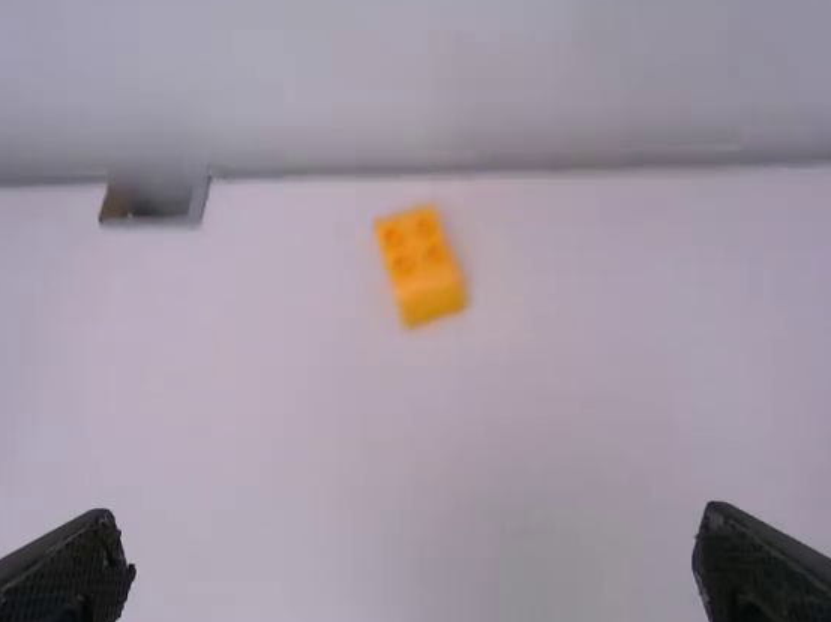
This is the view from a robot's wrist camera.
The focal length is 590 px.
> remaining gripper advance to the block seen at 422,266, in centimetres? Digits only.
20.0
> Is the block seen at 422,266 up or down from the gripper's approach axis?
down
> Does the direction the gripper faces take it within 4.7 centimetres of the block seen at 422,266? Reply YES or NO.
YES.
